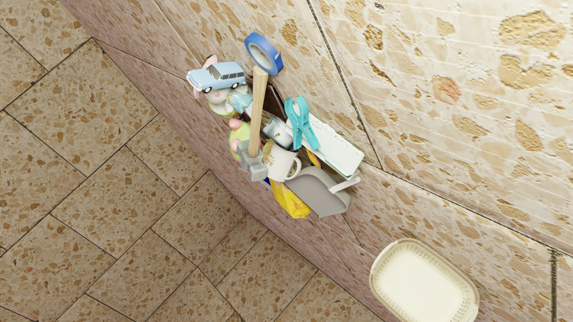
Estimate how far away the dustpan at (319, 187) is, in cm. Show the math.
Edges: (301, 169), (345, 212)
True size ≈ 16.3 cm
Apparent size = √((345 - 301)² + (212 - 169)²) = 62 px
Focal length ≈ 410 px
Depth = focal length · true size / apparent size = 410 · 16.3 / 62 = 107.8 cm
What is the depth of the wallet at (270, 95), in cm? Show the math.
Edges: (251, 74), (279, 117)
True size ≈ 12.4 cm
Apparent size = √((279 - 251)² + (117 - 74)²) = 51 px
Depth = focal length · true size / apparent size = 410 · 12.4 / 51 = 99.7 cm
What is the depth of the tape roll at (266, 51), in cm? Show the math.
Edges: (246, 37), (280, 70)
True size ≈ 9.7 cm
Apparent size = √((280 - 246)² + (70 - 37)²) = 47 px
Depth = focal length · true size / apparent size = 410 · 9.7 / 47 = 84.6 cm
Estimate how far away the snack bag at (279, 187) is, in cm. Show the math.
Edges: (265, 143), (306, 218)
True size ≈ 26.3 cm
Apparent size = √((306 - 265)² + (218 - 143)²) = 85 px
Depth = focal length · true size / apparent size = 410 · 26.3 / 85 = 126.9 cm
